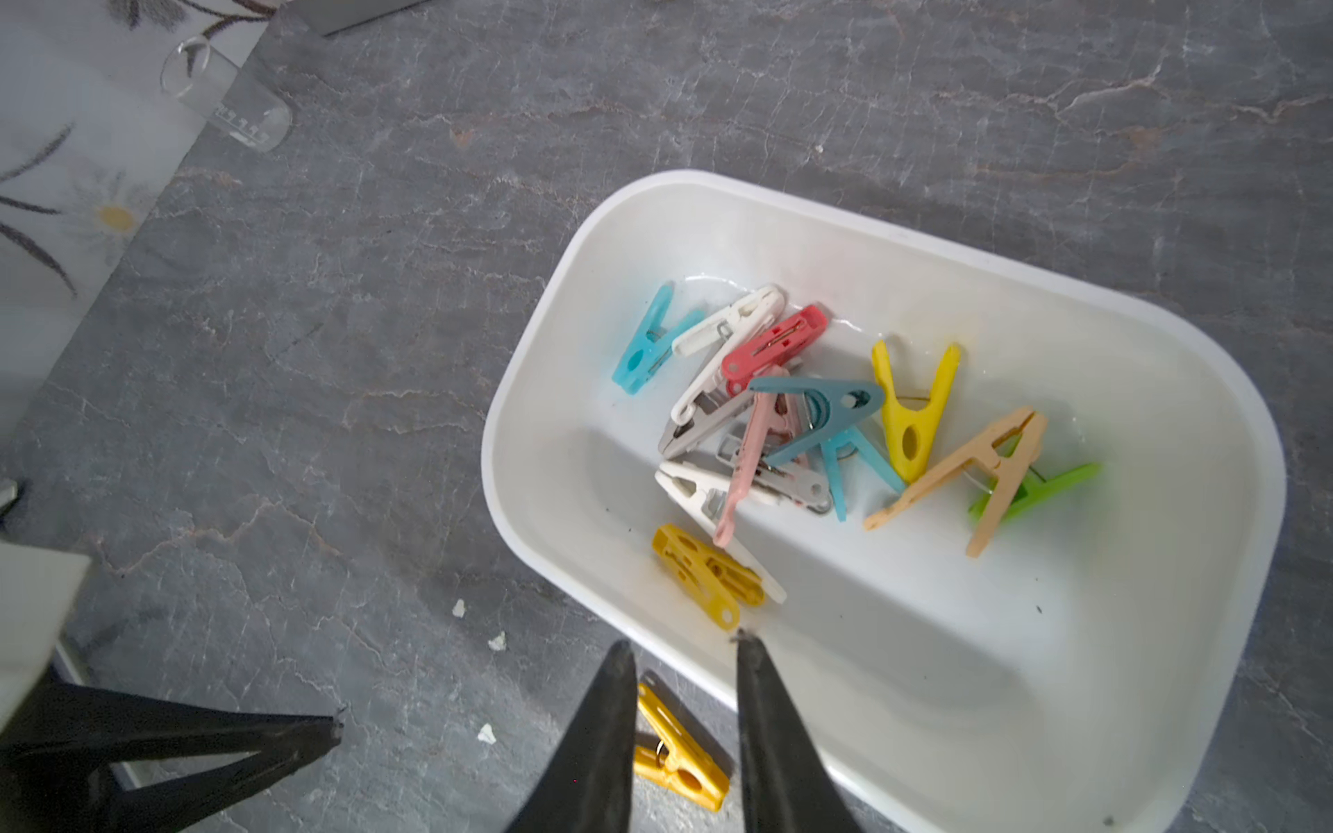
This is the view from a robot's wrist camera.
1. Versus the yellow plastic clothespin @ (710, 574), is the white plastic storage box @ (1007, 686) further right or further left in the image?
right
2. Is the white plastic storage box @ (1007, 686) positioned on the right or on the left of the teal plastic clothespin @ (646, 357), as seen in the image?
right
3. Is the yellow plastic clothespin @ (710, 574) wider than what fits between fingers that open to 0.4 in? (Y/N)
Y
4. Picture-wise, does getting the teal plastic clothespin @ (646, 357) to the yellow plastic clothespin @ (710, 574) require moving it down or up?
down
